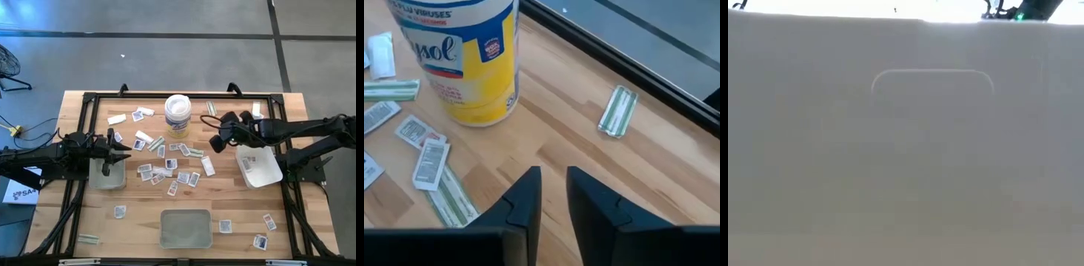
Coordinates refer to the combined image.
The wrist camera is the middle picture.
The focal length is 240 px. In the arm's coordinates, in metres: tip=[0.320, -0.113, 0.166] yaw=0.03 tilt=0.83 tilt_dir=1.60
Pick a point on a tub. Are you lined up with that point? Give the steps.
Tub: pixel (466, 55)
Where the gripper would land, going straight down: (543, 223)
Gap right in the picture ≈ -0.067 m
Gap up in the picture ≈ 0.118 m
Picture right, in the arm's axes = (cos(yaw), sin(yaw)) = (cos(0.03), sin(0.03)) = (1.000, 0.030)
Picture up, in the arm's axes = (-sin(yaw), cos(yaw)) = (-0.030, 1.000)
Move = gap right · picture right + gap up · picture up = -0.067 · (1.000, 0.030) + 0.118 · (-0.030, 1.000) = (-0.071, 0.116) m
New position = tip + move = (0.320, -0.113) + (-0.071, 0.116) = (0.249, 0.003) m
Distance to move = √((-0.071)² + 0.116²) = 0.136 m
Lined up (within 0.02 m)? 0.136 ≥ 0.02, so no
